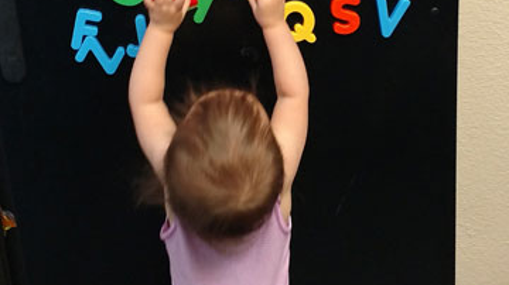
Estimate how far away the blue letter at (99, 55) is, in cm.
141.1
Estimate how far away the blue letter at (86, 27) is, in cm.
138.6
